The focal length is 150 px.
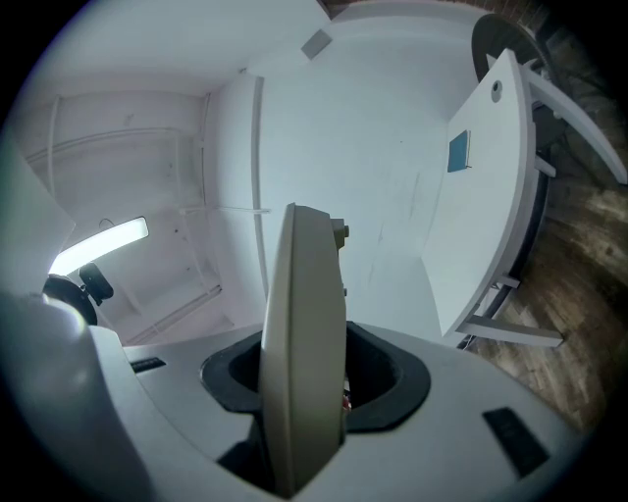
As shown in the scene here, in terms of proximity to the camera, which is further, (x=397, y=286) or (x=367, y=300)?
(x=367, y=300)

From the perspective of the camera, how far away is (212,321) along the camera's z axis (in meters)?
2.65

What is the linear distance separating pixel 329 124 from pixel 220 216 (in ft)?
5.35

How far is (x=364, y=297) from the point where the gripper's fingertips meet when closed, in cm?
120.5

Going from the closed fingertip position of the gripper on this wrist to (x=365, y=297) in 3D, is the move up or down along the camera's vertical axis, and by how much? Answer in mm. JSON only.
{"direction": "down", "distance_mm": 345}

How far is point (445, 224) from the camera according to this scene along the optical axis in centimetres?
55.3

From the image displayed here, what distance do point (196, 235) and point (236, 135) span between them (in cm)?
156.6

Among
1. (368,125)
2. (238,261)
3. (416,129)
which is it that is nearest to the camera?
(416,129)

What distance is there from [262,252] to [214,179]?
1104mm

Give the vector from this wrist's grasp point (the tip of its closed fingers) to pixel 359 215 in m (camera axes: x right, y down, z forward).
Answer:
(0.304, -0.289, 0.850)

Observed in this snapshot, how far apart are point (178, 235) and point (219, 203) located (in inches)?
35.65

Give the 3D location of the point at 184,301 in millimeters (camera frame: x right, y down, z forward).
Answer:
(-2226, 876, 1970)

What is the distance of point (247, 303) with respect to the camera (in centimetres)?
223.2

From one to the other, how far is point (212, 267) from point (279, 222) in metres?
1.92

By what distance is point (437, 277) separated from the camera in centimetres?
53.4

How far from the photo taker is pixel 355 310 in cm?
127.9

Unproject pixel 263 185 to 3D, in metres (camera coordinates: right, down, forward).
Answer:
(-0.479, -0.597, 1.264)

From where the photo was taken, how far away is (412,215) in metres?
0.79

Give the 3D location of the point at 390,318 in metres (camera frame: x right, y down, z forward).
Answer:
(0.639, 0.583, 1.126)

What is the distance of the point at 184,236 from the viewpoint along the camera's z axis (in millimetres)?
1816

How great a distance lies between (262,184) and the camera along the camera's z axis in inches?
49.82

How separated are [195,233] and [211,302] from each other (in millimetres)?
1458

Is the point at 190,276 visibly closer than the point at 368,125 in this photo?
No

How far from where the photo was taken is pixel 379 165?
77.6cm

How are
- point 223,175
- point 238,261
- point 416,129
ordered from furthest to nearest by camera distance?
point 238,261, point 223,175, point 416,129

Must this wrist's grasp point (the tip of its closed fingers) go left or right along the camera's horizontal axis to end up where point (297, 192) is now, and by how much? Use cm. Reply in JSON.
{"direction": "left", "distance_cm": 13.2}
